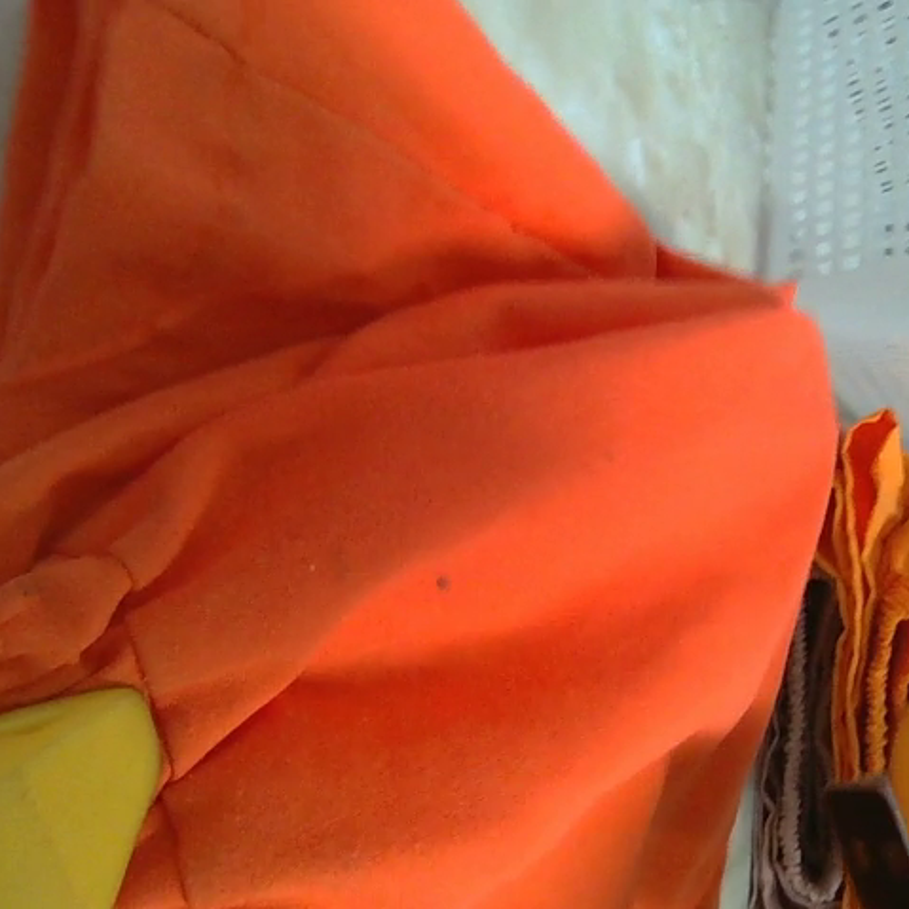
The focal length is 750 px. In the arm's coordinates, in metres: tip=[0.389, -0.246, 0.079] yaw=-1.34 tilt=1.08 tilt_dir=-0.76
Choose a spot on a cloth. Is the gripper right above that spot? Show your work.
Cloth: pixel (454, 568)
Going straight down, the gripper lands at: (343, 695)
Offset right in the image: about 0.016 m
Offset up in the image: about 0.018 m
Image right, in the arm's axes = (cos(yaw), sin(yaw)) = (cos(-1.34), sin(-1.34)) = (0.229, -0.973)
Image up, in the arm's axes = (-sin(yaw), cos(yaw)) = (0.973, 0.229)
Move = offset right * image right + offset up * image up = 0.016 * (0.229, -0.973) + 0.018 * (0.973, 0.229) = (0.021, -0.011) m
Goal = tip + move = (0.389, -0.246) + (0.021, -0.011) = (0.410, -0.257) m
Length of the move = sqrt(0.021^2 + (-0.011)^2) = 0.024 m
Lined up (within 0.02 m)? 0.024 >= 0.02, so no
